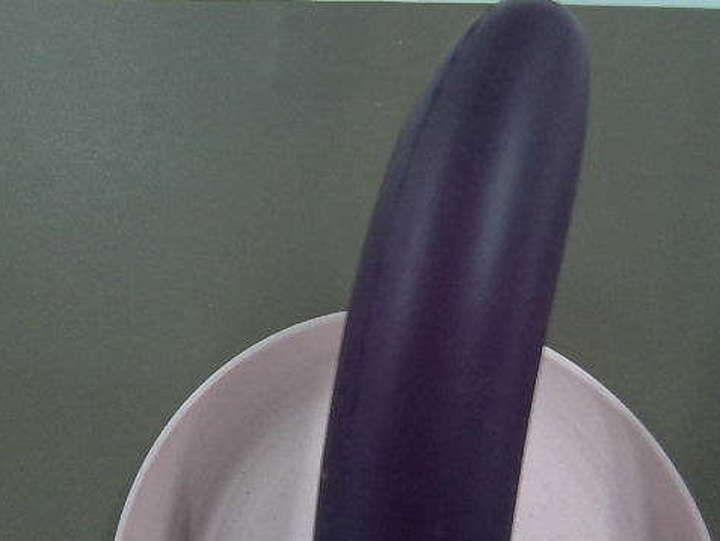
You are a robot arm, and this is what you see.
I want to know how far the eggplant at column 462, row 361 is from the camera.
Answer: 8.8 cm.
Who's farther from the camera here, pixel column 461, row 352 or pixel column 144, row 228?
Answer: Pixel column 144, row 228.
Figure out the depth difference between pixel column 713, row 53 and the closer pixel column 486, row 446
Answer: 18.4 cm.
How far does the camera sit from pixel column 234, row 80?
Answer: 30.8 cm.
What's the camera's distance to pixel column 630, row 40?
Answer: 28.0 cm.
